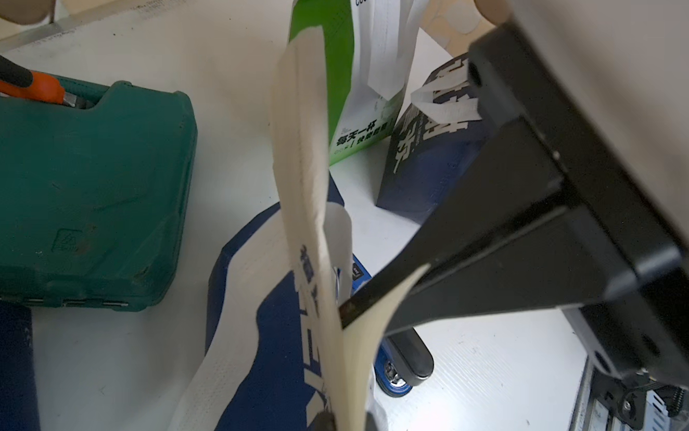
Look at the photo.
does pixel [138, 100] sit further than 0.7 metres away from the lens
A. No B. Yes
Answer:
A. No
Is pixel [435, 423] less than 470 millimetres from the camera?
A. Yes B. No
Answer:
A. Yes
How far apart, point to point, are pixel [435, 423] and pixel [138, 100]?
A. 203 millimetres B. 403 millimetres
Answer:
B. 403 millimetres
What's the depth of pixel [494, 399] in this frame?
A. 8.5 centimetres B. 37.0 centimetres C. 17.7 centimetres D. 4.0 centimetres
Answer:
B. 37.0 centimetres
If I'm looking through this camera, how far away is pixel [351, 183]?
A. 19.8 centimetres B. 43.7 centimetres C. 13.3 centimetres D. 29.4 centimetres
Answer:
B. 43.7 centimetres
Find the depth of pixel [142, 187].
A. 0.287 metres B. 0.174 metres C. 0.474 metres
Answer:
A. 0.287 metres
